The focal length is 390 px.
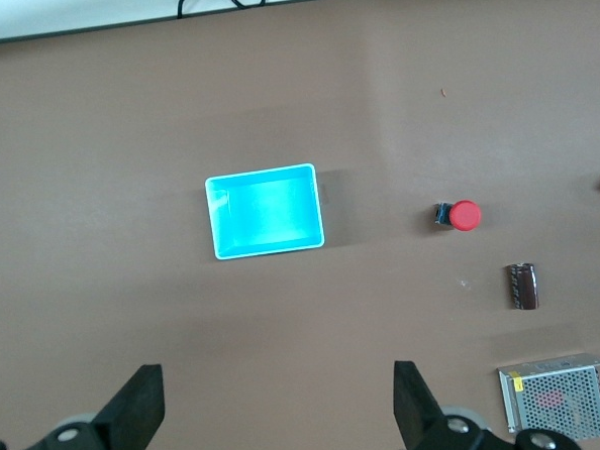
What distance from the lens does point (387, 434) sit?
0.574 meters

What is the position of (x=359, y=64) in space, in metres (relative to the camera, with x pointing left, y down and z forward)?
(-0.085, -0.232, 0.560)

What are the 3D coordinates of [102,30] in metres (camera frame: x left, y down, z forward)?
(0.296, -0.292, 0.585)

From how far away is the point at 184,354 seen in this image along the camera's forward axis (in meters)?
0.592

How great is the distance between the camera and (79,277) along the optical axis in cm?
60.0

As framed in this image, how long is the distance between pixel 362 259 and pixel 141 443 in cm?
46.1

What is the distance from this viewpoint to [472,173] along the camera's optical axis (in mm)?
554

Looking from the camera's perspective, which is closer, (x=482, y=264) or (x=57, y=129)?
(x=482, y=264)

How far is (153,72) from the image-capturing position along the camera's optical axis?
581mm

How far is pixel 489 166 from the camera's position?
0.551m

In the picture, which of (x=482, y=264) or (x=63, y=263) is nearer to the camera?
(x=482, y=264)

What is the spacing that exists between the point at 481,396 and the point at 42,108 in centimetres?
78.3

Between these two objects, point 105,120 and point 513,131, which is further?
point 105,120

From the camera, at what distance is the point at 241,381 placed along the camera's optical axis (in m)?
0.587

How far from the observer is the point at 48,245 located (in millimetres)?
602

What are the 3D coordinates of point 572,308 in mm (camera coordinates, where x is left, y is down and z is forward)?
(-389, 119, 550)

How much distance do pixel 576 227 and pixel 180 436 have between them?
0.660 m

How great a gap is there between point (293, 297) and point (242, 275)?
0.081 meters

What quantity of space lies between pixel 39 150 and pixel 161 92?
0.209 metres

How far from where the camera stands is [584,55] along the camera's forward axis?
537mm

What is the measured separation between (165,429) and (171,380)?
0.077 metres
